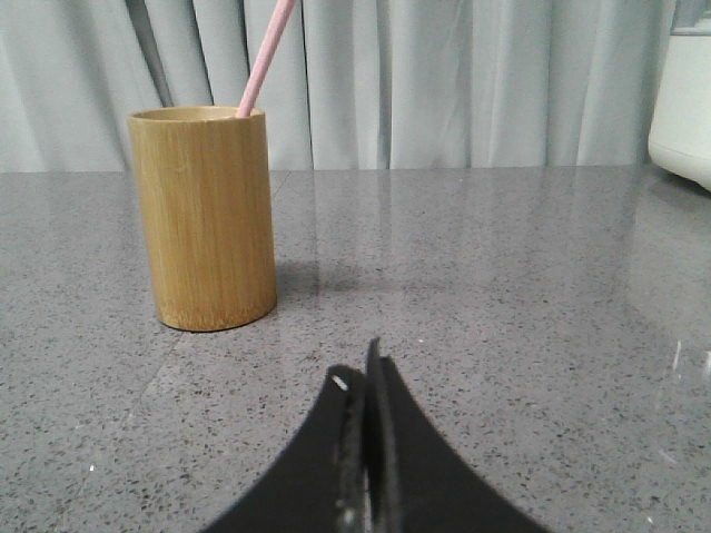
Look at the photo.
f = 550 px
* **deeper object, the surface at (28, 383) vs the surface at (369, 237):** surface at (369, 237)
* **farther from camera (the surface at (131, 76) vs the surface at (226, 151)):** surface at (131, 76)
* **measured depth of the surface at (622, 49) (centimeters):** 68.0
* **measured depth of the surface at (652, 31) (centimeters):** 67.2
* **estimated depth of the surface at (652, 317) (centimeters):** 35.3
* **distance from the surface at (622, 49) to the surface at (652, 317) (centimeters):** 46.6
